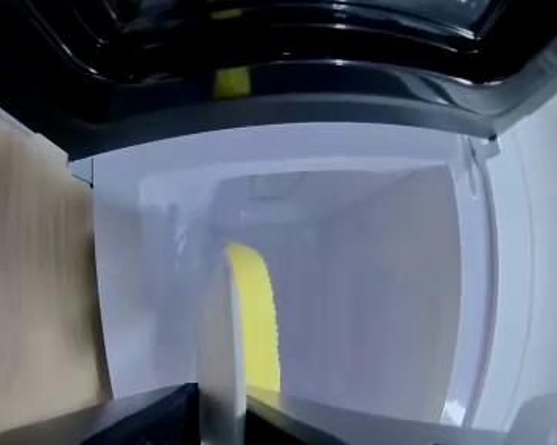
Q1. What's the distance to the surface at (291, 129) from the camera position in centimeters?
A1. 10.8

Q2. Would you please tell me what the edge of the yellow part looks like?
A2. Its right edge is lined with small ridges, like fine teeth.

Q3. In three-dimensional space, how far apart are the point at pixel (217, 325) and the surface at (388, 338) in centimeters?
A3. 21.7

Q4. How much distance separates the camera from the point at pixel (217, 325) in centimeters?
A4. 8.8

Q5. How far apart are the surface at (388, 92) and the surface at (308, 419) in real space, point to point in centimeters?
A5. 12.7

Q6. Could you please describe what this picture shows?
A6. The picture looks down into a white, box-like container with a glossy black part along the top of the view, while a white and yellow gripper finger reaches in from the bottom edge and a wood-like surface is visible on the left.

